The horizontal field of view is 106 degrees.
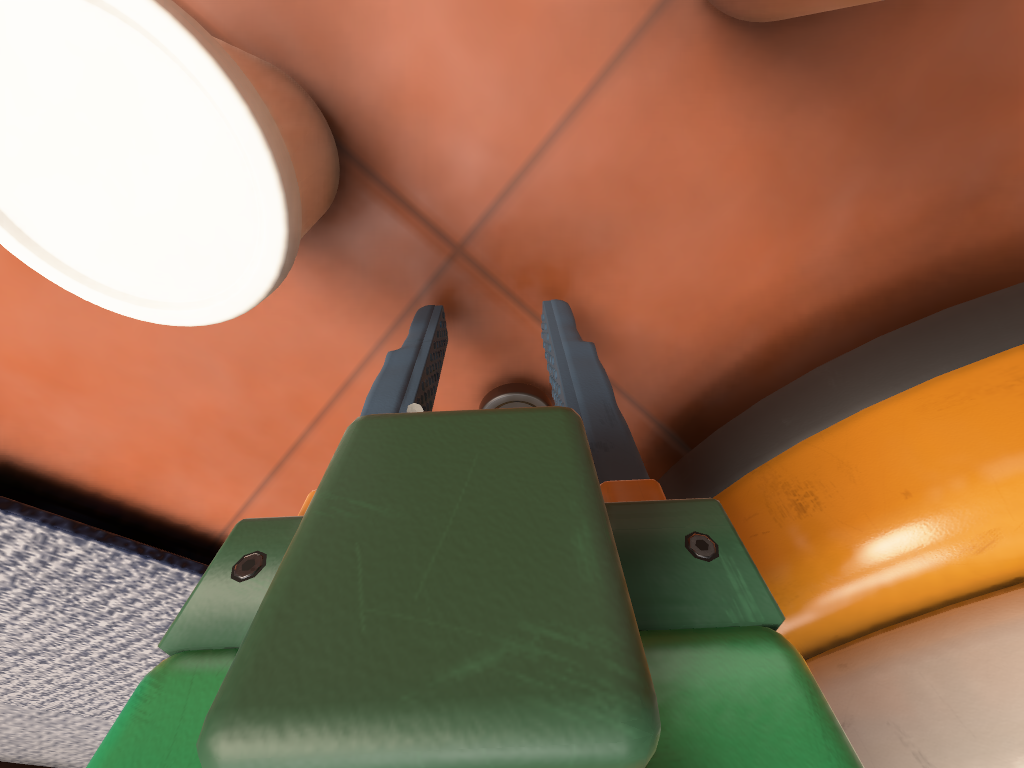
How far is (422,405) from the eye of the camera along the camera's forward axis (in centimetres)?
11.6

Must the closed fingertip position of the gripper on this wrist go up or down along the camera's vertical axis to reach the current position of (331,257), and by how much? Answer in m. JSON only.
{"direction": "up", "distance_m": 0.027}

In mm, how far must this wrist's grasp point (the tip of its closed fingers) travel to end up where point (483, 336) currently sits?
24

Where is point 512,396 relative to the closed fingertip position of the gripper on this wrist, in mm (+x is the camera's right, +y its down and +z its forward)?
(8, 33, 26)

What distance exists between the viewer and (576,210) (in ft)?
0.515

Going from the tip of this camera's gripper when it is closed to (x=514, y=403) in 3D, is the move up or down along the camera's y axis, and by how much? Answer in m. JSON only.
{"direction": "down", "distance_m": 0.037}

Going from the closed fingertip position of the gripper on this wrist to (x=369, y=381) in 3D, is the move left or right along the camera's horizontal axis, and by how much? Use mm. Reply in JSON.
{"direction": "left", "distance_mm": 67}

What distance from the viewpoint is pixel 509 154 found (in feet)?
0.476

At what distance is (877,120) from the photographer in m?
0.142

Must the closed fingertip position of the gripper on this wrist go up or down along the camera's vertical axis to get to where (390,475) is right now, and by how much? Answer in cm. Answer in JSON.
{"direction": "down", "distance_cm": 3.7}

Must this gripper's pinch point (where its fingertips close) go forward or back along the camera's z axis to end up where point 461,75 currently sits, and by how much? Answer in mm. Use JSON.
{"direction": "back", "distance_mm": 35}

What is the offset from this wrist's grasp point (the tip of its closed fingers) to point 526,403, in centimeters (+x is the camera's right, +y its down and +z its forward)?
(1.5, 3.7, 3.1)

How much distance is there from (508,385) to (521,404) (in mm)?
12

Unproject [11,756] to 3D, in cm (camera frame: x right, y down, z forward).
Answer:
(-61.0, 45.4, 47.1)

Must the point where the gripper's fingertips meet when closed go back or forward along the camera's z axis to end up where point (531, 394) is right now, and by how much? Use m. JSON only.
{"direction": "forward", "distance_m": 0.026}

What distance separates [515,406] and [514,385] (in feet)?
0.036

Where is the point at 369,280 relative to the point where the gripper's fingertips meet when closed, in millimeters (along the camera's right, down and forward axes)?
(-55, -19, 5)

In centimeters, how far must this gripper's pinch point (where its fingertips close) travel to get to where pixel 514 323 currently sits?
2.1

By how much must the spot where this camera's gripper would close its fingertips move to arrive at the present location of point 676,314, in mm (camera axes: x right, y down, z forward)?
(86, -6, 19)

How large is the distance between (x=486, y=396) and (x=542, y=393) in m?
0.029
